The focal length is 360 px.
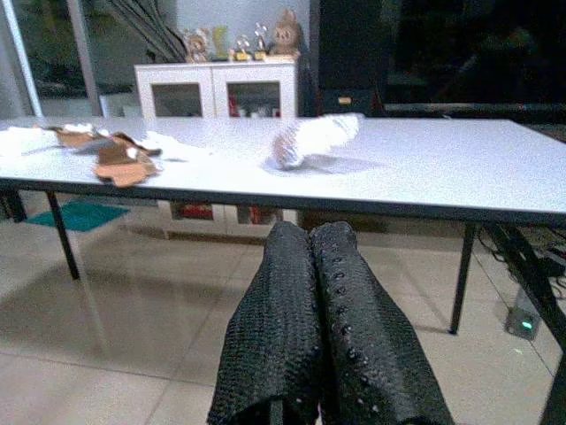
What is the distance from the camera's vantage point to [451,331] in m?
1.122

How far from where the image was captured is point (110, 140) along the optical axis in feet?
2.285

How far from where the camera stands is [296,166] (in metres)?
0.560

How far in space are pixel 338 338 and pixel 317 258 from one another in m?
0.024

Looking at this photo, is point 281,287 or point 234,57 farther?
point 234,57

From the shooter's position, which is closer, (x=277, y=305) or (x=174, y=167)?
(x=277, y=305)

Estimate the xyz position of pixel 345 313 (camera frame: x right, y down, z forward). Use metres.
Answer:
(0.011, 0.019, 0.063)

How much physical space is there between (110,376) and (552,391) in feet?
3.466

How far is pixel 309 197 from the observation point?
18.04 inches

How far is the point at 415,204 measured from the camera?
1.402 feet

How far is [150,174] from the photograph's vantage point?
555 mm

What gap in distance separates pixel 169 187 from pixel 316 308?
46.5cm

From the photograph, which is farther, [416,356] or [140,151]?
[140,151]

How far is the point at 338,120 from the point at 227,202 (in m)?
0.203

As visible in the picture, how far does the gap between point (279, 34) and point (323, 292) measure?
1764mm

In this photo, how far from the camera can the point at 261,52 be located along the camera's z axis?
1672 millimetres

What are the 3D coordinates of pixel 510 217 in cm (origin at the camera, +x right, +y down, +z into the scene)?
(26.4, 1.0, 40.9)

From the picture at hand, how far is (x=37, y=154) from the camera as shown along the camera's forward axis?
2.282 feet

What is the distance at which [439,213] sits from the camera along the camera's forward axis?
426 millimetres

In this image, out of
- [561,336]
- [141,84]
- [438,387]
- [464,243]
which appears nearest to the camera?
[438,387]

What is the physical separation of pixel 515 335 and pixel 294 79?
1190 millimetres

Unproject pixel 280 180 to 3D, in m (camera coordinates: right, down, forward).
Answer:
(-0.002, -0.041, 0.508)

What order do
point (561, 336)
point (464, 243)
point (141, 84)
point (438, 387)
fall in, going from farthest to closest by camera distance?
point (141, 84)
point (464, 243)
point (561, 336)
point (438, 387)
